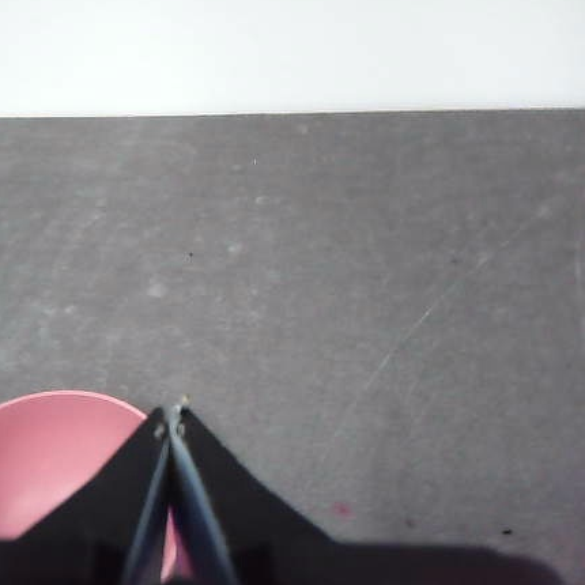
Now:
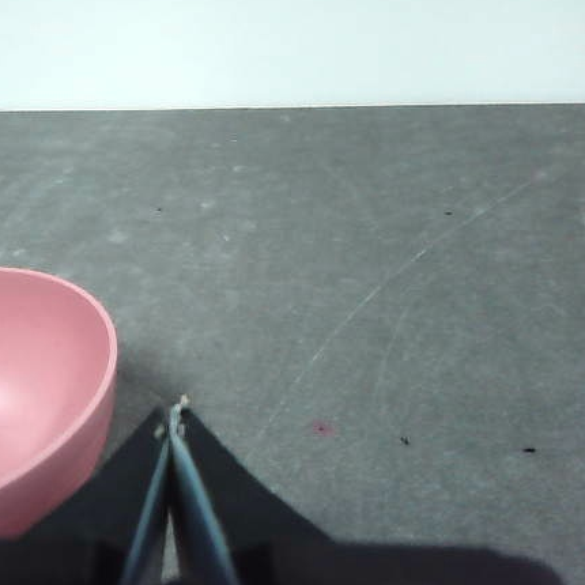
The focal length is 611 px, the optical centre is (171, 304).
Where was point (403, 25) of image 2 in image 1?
[419, 34]
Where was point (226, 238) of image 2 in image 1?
[254, 292]
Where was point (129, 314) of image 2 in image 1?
[175, 385]
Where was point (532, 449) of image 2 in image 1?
[509, 531]
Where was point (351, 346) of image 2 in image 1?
[367, 421]
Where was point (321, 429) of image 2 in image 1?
[342, 510]
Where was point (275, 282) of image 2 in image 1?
[300, 347]
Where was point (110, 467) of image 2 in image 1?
on the gripper
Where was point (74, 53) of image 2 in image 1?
[95, 63]
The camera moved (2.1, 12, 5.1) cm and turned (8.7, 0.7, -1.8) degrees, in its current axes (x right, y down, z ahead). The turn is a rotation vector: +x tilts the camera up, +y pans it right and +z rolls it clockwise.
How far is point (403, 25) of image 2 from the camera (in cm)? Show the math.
Same point in image 1: (419, 34)
Lens distortion: small
Corrected for the turn = (419, 34) rotated by (-8.7, -0.7, 1.8) degrees = (404, 147)
Shift in y = 147 - 25 = 122 px
Pixels from centre = 147 - 304 = -157 px
Depth = (focal length * move down - pixels from centre * move ahead) / shift = (611 * 12 - (-157) * 5.1) / 122 = (7332 - (-800.7)) / 122 = 8132.7 / 122 = 66.7 cm
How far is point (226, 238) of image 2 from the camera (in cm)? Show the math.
Same point in image 1: (254, 292)
Lens distortion: small
Corrected for the turn = (254, 292) rotated by (-8.7, -0.7, 1.8) degrees = (246, 388)
Shift in y = 388 - 238 = 150 px
Pixels from centre = 388 - 304 = 84 px
Depth = (focal length * move down - pixels from centre * move ahead) / shift = (611 * 12 - 84 * 5.1) / 150 = (7332 - 428.4) / 150 = 6903.6 / 150 = 46.0 cm
